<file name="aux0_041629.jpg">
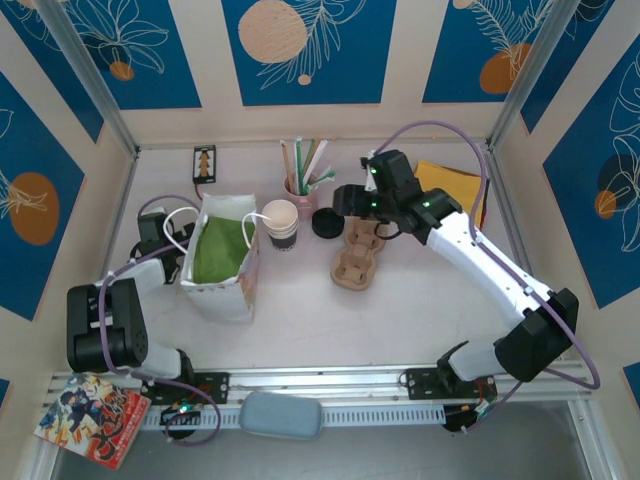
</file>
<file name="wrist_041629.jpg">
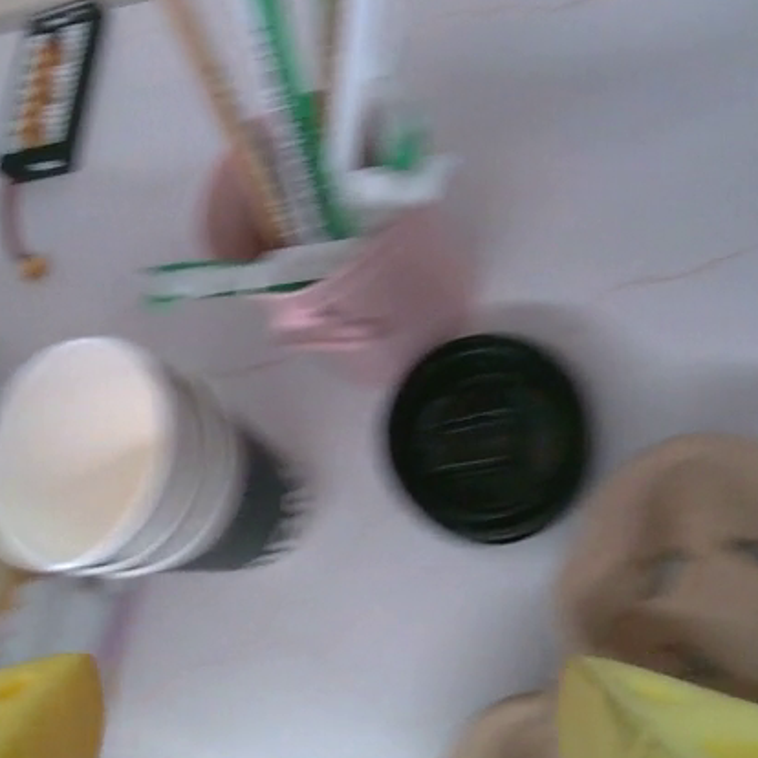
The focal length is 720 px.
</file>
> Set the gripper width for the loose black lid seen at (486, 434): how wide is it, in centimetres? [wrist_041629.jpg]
9.0 cm
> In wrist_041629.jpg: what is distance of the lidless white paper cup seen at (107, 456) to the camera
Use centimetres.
27.9 cm
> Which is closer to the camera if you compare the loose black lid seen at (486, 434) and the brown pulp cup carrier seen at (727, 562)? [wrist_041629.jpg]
The brown pulp cup carrier
